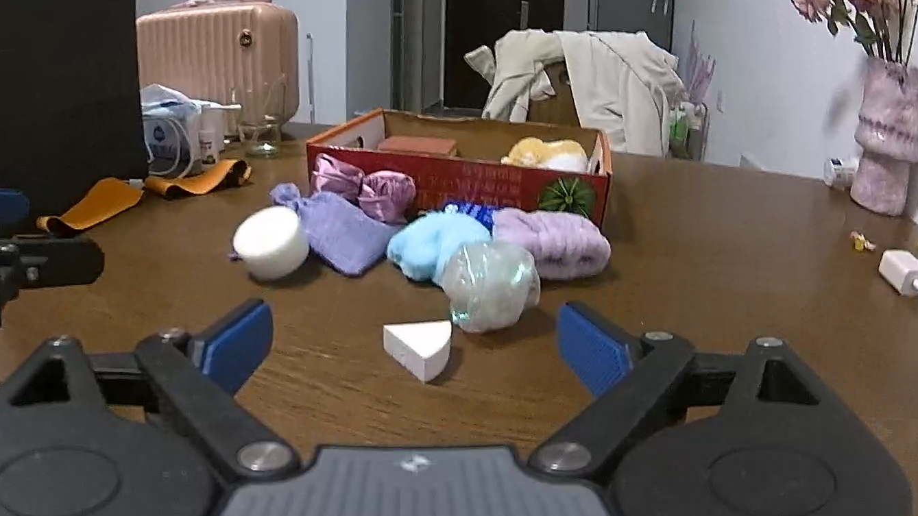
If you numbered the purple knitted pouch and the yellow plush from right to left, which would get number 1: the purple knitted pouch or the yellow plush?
The yellow plush.

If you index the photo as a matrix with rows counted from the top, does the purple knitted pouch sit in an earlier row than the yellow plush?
No.

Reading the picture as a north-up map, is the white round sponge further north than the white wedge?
Yes.

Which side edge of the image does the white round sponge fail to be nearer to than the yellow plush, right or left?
Right.

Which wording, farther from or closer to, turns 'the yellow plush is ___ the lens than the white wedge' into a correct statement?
Farther from.

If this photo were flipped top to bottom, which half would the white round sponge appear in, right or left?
Left.

